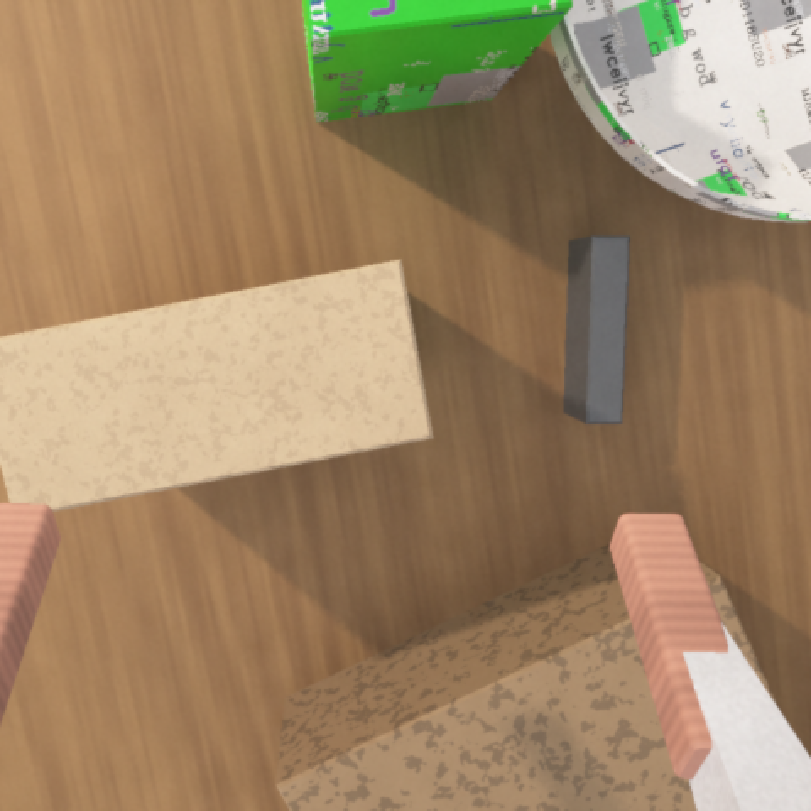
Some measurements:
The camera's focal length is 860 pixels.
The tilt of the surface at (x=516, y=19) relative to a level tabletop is 89 degrees.
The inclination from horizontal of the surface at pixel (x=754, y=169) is 38 degrees.
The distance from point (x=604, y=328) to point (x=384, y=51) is 10.2 cm.
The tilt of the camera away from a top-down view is 9 degrees.
